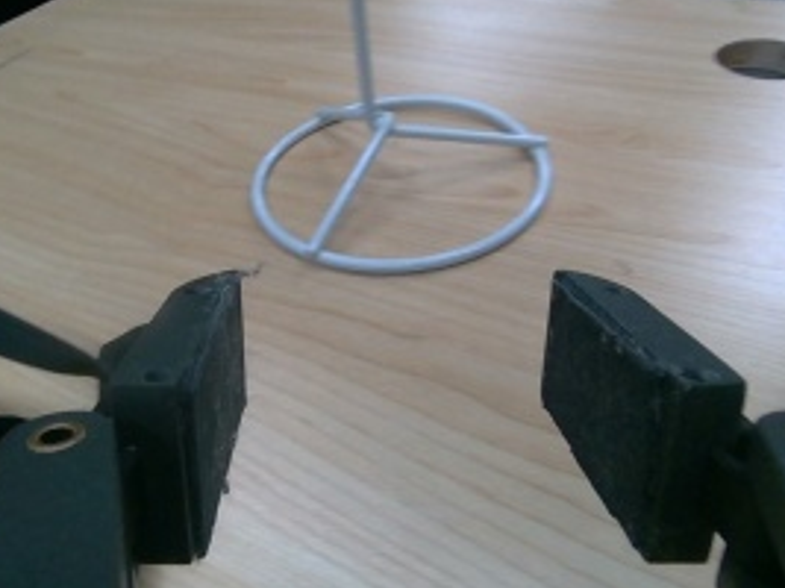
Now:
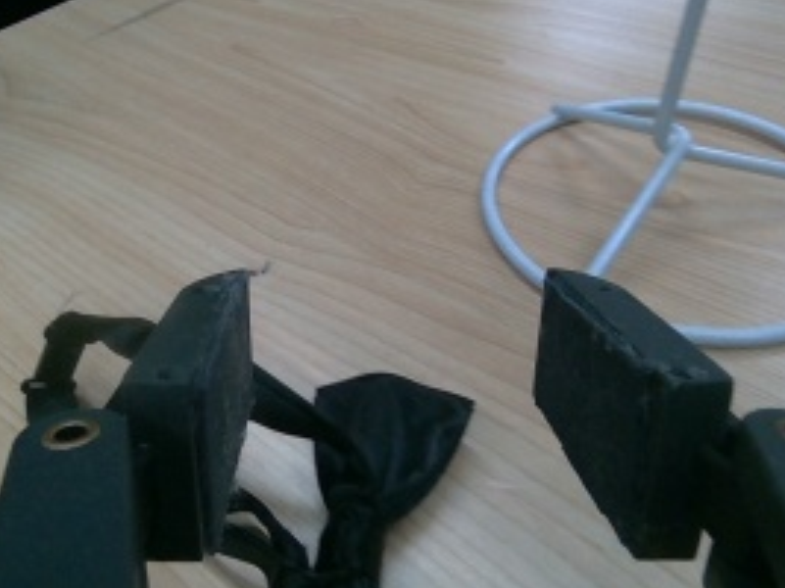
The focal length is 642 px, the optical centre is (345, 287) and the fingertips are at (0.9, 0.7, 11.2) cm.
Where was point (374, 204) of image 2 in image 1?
[167, 206]
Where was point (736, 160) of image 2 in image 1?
[448, 134]
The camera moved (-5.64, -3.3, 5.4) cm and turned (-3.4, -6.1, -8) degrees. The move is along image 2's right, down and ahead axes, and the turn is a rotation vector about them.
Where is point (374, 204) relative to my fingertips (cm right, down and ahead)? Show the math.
In image 1: (167, 206)
Lens distortion: small
Corrected for the turn = (167, 206) rotated by (3.4, 6.1, 8) degrees = (252, 150)
Disparity in x = 252 - 374 = -122 px
Pixels from centre = 252 - 345 = -93 px
Depth = (focal length * move right - pixels from centre * move ahead) / disparity = (642 * (-5.64) - (-93) * 5.4) / (-122) = (-3620.88 - (-502.2)) / (-122) = -3118.68 / (-122) = 25.6 cm
Right of the camera = (x - centre x) * depth / focal length = (374 - 345) * 25.6 / 642 = 1.2 cm
Down from the camera = (y - centre y) * depth / focal length = (204 - 287) * 25.6 / 642 = -3.3 cm
From the fingertips = (right, down, depth) - fingertips = (1.2, -3.3, 25.6) - (0.9, 0.7, 11.2) = (0.3, -4.0, 14.4) cm
Between the fingers? no
